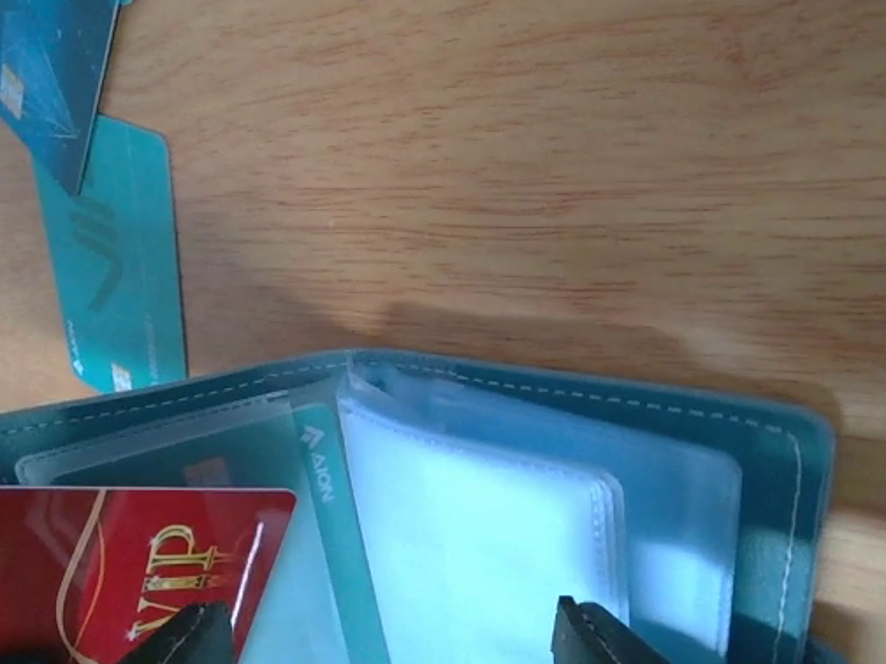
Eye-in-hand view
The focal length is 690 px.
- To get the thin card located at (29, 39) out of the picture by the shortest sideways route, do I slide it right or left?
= left
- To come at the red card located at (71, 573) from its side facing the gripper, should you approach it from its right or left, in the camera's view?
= right
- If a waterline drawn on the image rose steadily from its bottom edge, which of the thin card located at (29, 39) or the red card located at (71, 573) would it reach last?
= the thin card
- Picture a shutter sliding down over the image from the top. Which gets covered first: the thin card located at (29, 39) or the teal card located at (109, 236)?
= the thin card
